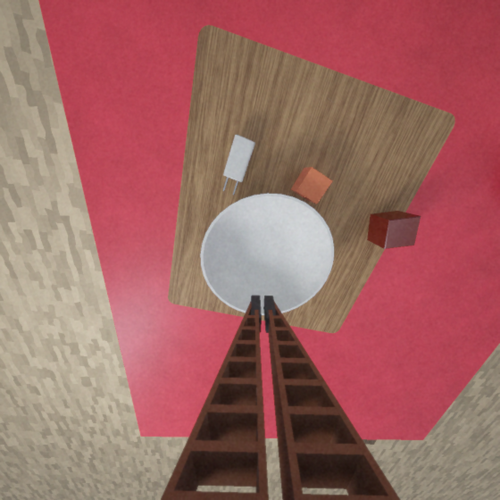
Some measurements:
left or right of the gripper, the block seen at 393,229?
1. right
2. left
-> 1.
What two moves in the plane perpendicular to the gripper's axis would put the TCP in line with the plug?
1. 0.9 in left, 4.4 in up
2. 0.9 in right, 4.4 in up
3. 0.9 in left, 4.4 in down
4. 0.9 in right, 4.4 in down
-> 1.
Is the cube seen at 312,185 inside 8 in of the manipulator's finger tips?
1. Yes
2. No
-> 1.
